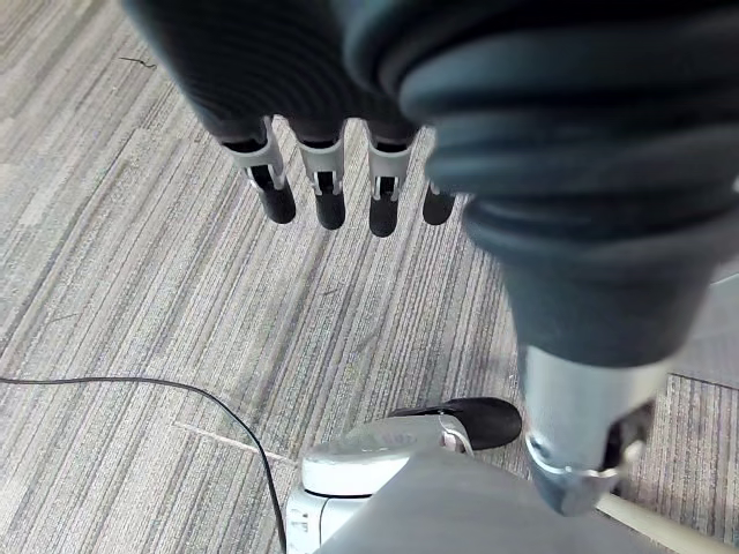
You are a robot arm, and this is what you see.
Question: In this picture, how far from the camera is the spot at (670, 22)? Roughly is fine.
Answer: About 0.05m.

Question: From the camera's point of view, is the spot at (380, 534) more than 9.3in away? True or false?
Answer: False.

